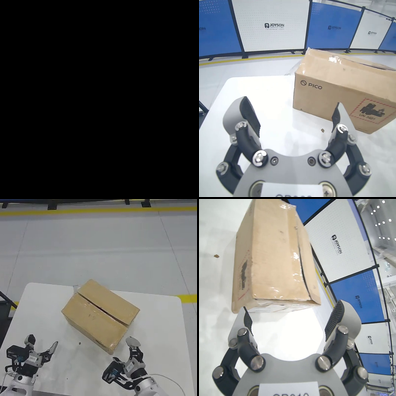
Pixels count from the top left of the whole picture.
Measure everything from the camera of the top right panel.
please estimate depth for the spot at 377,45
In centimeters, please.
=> 282.9 centimeters
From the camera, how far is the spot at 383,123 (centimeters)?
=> 26.9 centimeters
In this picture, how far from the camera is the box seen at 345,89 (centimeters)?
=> 23.2 centimeters
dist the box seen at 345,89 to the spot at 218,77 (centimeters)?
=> 191.9 centimeters
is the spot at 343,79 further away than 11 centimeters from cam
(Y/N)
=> Y
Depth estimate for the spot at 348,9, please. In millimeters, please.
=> 1914 millimeters
